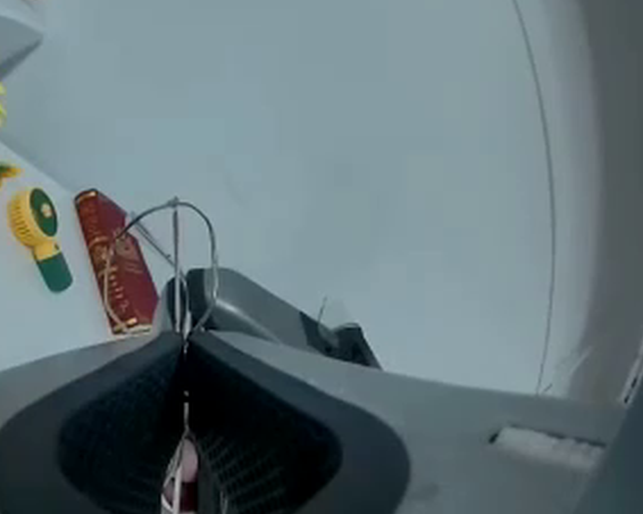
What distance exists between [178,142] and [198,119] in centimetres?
7.5

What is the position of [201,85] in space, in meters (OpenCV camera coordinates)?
(-0.262, -0.396, 0.694)

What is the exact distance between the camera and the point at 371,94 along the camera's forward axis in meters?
0.90

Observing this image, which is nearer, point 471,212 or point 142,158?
point 142,158

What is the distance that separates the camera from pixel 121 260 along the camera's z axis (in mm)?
585

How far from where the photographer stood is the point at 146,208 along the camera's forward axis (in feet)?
2.50

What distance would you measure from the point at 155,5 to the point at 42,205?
0.56 m

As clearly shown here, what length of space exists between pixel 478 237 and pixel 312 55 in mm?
883

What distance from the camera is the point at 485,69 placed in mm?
1043

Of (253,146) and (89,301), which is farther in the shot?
(253,146)

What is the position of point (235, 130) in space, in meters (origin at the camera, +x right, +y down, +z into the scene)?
(-0.197, -0.302, 0.776)

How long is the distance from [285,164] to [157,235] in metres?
0.38

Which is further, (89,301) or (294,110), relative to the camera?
(294,110)

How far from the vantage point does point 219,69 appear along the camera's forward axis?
69.7cm

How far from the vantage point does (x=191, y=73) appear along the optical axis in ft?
2.21

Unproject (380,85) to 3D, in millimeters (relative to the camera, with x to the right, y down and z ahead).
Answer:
(184, -451, 896)

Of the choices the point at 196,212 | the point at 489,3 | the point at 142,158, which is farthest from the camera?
the point at 489,3

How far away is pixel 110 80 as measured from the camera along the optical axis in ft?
1.96

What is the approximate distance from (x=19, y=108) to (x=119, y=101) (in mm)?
255

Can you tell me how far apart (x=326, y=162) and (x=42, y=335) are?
76.8cm

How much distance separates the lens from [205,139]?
0.75 m

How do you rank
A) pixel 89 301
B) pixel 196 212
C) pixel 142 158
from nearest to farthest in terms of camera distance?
pixel 89 301 < pixel 142 158 < pixel 196 212

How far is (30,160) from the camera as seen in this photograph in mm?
588
